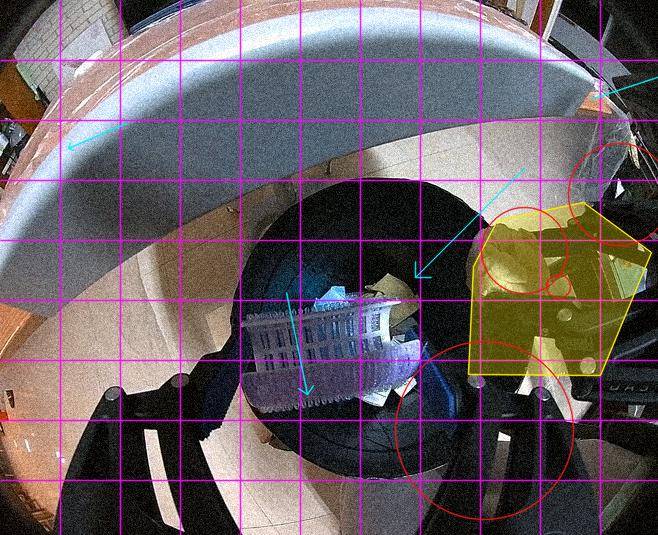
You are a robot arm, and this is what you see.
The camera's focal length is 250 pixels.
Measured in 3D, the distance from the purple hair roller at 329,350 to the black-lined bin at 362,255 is one hundred ninety-three millimetres.
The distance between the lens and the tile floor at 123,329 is three hundred forty millimetres.
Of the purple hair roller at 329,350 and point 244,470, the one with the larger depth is point 244,470.
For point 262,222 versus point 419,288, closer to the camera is point 419,288.
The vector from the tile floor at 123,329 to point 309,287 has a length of three hundred sixty-five millimetres.
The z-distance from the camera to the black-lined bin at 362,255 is two hundred ninety-five millimetres.
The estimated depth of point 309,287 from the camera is two hundred seventy-eight millimetres.
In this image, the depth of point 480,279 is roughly one hundred twelve millimetres.
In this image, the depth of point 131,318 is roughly three hundred sixty-six millimetres.
